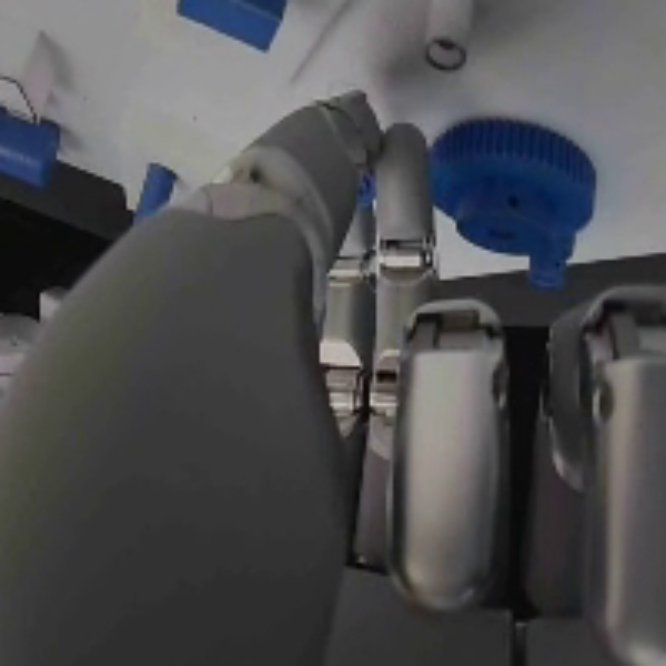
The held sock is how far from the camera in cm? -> I don't see any held sock in this image.
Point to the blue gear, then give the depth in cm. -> 514,188, 12.9cm
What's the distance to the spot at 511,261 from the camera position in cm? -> 22.0cm.
